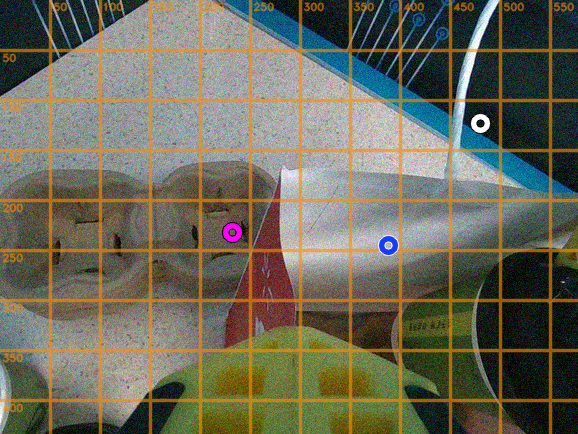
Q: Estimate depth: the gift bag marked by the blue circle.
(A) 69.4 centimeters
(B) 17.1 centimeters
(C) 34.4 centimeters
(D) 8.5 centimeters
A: B
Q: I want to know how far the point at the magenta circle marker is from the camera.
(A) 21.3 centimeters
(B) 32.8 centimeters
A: B
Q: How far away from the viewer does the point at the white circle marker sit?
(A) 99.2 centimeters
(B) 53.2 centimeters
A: B
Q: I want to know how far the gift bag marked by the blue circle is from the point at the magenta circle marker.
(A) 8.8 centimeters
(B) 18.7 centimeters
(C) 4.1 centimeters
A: B
